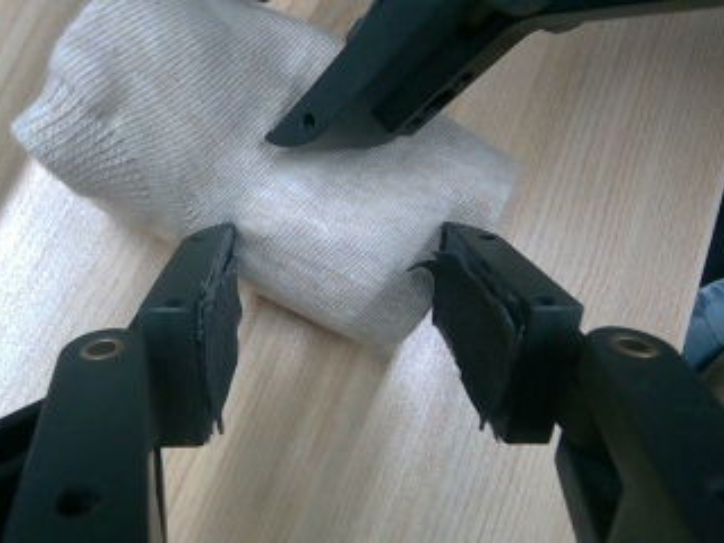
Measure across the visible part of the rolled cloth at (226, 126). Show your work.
Real span ~ 7.2 cm
Endpoints: (61, 35), (429, 239)
Span in the image = sqrt((429 - 61)**2 + (239 - 35)**2) = 421 px
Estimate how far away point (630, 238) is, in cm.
13.5
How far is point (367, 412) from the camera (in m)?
0.120
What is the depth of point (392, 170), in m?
0.101
